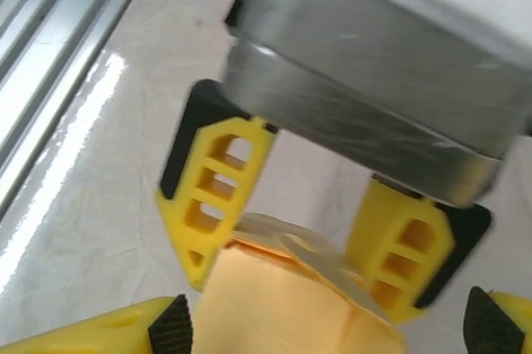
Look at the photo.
Question: Give the distance from the end effector fingertips to the paper box at (294, 344). Use cm. Leave out the unit.
Answer: 2.7

